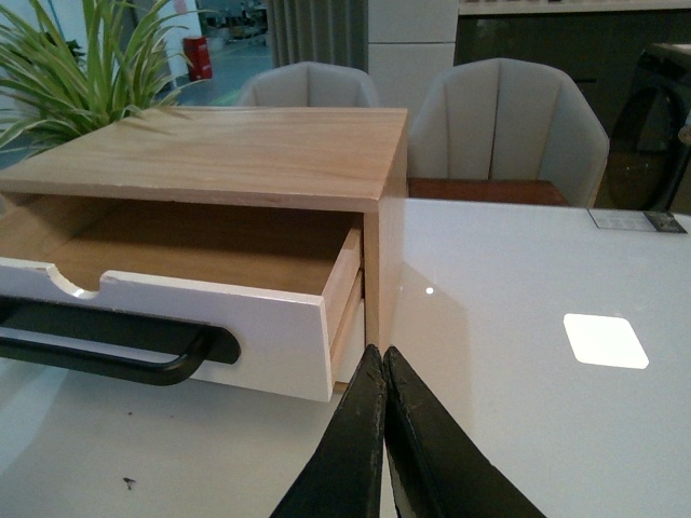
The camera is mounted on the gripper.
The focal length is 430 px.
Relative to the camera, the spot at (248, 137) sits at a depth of 17.2 inches.
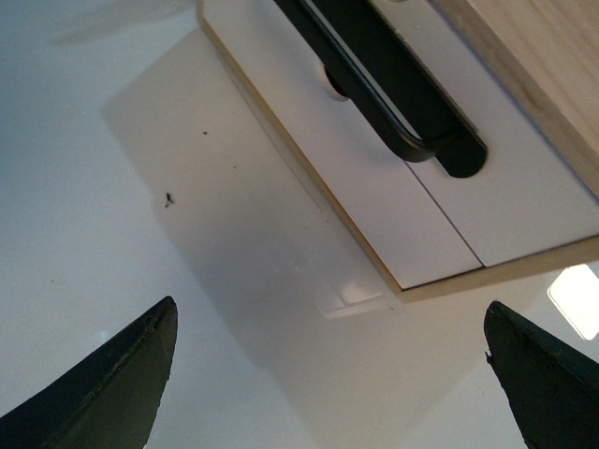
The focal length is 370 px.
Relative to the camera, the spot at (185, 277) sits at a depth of 12.1 inches.
